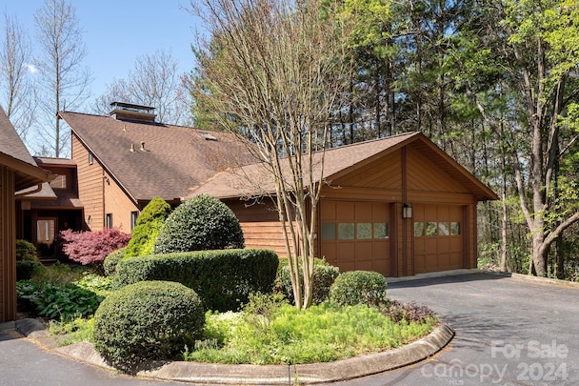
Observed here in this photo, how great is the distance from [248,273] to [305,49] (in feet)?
13.7

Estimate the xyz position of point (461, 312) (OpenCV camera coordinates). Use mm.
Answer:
(3402, 2357, 9081)

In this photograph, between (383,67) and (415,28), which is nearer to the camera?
(415,28)

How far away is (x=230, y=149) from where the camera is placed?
18431 mm

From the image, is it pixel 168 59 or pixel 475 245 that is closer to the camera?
pixel 475 245

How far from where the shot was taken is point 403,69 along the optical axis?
2387 cm

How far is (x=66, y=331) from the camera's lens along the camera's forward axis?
6904 mm

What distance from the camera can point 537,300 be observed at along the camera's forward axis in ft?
35.0

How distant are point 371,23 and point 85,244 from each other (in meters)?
14.9

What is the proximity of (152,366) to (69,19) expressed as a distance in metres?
26.9

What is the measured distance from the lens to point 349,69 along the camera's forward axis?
8303 millimetres

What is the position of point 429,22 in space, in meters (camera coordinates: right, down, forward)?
(6.66, -8.09, 21.77)

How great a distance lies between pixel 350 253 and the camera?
44.5 feet

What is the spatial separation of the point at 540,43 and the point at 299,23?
517 inches

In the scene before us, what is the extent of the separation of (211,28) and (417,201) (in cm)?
989

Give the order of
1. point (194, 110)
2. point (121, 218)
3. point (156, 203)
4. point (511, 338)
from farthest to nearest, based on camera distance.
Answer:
1. point (121, 218)
2. point (156, 203)
3. point (194, 110)
4. point (511, 338)

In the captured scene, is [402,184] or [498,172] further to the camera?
[498,172]

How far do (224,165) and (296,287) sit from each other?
3.64 m

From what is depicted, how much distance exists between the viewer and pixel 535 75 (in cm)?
1858

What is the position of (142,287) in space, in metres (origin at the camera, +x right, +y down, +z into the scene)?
(-1.87, 1.20, 5.80)

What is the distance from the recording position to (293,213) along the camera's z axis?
13056 millimetres

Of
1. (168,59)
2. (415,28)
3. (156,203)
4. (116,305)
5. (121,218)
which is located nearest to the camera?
(116,305)

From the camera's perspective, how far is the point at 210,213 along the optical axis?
9249 mm
